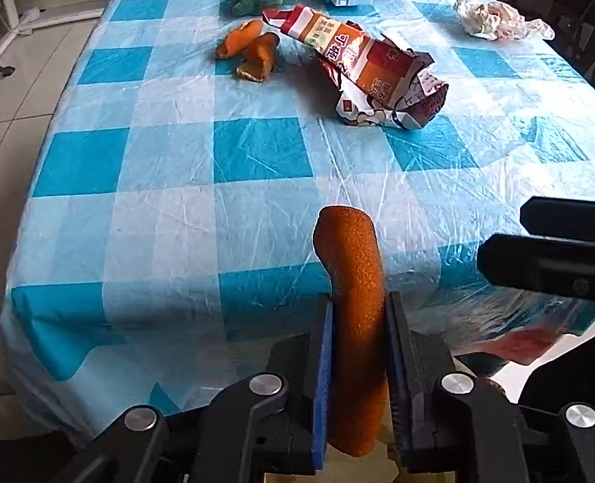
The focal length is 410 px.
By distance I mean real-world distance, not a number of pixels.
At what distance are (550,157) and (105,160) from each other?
0.30 meters

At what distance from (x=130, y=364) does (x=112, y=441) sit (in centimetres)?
16.5

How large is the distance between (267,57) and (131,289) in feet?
0.62

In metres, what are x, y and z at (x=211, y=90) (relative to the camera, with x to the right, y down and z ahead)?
(-0.062, -0.103, 0.266)

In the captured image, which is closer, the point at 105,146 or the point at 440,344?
the point at 440,344

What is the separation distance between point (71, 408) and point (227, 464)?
193 mm

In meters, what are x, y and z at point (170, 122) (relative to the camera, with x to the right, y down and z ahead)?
(-0.081, -0.073, 0.242)

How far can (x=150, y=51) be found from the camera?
294 mm

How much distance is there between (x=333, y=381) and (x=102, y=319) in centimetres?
11.9

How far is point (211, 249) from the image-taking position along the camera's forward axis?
0.19 metres

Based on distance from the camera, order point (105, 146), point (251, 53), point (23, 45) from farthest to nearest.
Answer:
point (23, 45) → point (251, 53) → point (105, 146)

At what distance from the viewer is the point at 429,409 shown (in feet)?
0.24

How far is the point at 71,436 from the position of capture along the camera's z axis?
24.4 cm

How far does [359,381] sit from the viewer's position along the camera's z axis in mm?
105

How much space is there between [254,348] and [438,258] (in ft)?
0.36

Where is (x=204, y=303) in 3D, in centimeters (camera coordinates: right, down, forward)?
(-4.2, 2.8, 17.9)

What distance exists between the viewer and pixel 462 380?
77mm

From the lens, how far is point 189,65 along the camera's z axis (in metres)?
0.28

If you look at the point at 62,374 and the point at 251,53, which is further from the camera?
the point at 251,53

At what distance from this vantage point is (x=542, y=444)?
0.06 meters

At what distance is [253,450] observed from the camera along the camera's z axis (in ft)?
0.23

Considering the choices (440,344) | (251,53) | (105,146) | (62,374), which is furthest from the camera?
(251,53)

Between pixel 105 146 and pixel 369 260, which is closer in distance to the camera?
pixel 369 260
